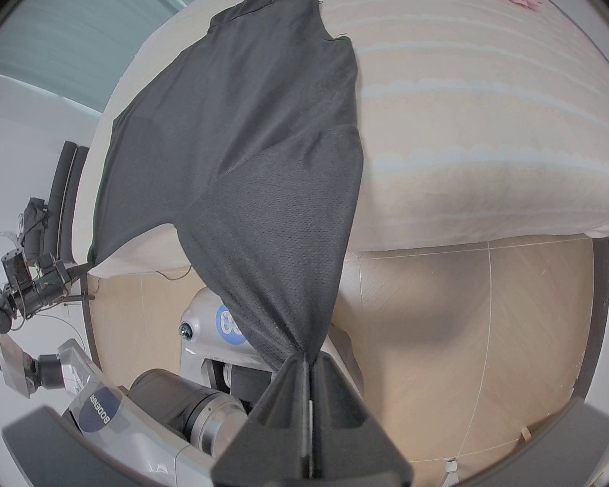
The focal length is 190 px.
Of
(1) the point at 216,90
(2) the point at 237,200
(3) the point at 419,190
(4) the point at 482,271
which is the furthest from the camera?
(4) the point at 482,271

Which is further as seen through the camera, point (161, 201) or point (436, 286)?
point (436, 286)

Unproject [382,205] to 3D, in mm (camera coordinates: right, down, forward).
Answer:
(71, -35, 166)

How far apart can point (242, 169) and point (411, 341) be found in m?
0.573

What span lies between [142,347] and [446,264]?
62.19 inches

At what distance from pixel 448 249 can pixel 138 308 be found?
1539mm

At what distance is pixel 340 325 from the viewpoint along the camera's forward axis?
528 mm

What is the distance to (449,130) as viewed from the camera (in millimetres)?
128

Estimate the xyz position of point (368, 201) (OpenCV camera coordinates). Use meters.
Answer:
(0.058, -0.038, 0.168)

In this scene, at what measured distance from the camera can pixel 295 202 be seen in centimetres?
14.9

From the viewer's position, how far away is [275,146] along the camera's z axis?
0.161 meters

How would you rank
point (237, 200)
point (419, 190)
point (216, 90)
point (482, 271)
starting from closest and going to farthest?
1. point (419, 190)
2. point (237, 200)
3. point (216, 90)
4. point (482, 271)

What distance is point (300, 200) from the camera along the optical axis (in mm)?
147

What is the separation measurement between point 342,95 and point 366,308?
497 mm

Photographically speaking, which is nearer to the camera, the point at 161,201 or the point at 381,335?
the point at 161,201

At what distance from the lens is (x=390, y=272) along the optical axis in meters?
0.493

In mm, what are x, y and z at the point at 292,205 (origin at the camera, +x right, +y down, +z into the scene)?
(-9, -30, 149)

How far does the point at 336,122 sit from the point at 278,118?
0.187 feet

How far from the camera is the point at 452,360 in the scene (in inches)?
16.07

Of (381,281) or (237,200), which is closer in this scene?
(237,200)

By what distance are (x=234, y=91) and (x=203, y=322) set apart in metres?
0.439

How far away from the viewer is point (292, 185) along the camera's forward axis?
0.153 m

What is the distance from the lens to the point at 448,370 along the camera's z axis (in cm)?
40.8
